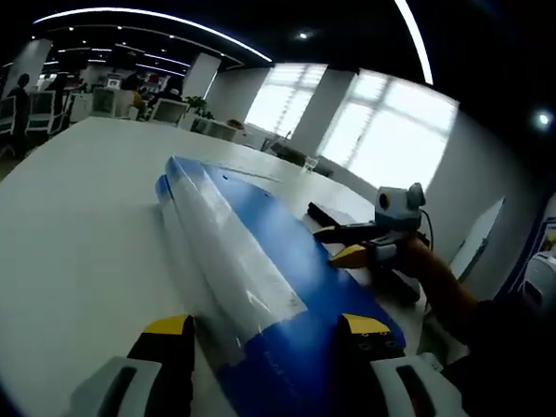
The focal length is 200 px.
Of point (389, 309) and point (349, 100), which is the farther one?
point (349, 100)

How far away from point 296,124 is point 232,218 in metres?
3.793

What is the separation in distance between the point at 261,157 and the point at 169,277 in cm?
93.6

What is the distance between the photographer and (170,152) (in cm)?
46.0

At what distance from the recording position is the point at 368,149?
251.4cm

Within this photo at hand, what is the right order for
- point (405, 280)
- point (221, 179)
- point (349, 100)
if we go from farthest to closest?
point (349, 100), point (405, 280), point (221, 179)

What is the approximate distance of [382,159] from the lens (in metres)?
2.357

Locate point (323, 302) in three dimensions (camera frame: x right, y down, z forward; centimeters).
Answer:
(3.5, 6.9, 13.2)

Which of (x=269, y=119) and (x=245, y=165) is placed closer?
(x=245, y=165)

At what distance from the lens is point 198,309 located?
10.5 centimetres

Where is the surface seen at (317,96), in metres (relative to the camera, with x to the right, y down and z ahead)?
(0.747, -2.097, 3.220)

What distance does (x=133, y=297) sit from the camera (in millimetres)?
108

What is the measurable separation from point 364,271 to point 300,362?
316mm

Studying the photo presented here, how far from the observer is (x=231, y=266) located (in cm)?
10.7

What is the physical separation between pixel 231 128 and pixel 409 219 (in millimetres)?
3462

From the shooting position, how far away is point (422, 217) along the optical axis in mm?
1904

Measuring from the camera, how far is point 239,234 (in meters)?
0.141
